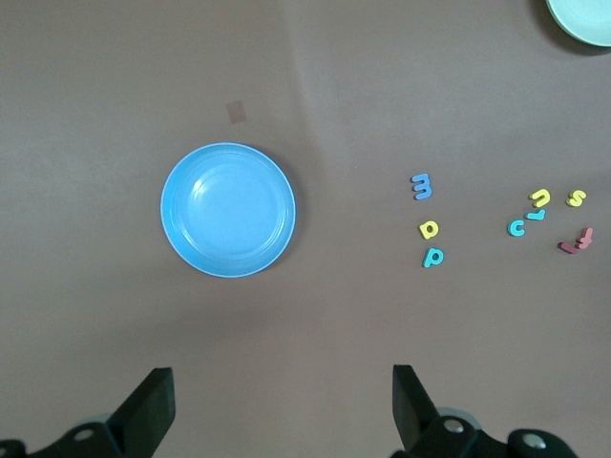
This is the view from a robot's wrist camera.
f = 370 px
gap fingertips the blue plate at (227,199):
42.5 cm
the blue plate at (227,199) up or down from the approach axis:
up
